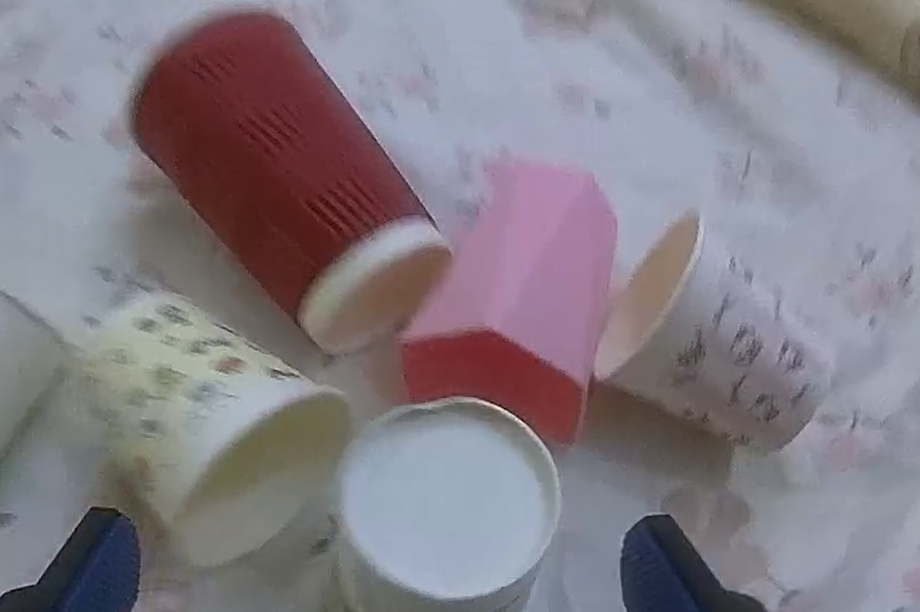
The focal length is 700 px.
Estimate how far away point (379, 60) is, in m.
0.356
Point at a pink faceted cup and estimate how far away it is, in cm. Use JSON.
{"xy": [517, 299], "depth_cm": 20.7}
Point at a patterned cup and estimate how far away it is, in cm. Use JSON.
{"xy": [711, 339], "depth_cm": 20.5}
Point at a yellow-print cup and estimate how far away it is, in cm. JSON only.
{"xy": [215, 424], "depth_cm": 18.1}
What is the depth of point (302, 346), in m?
0.267
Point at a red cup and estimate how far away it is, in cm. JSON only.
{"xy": [278, 185], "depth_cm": 23.7}
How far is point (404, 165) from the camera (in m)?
0.317
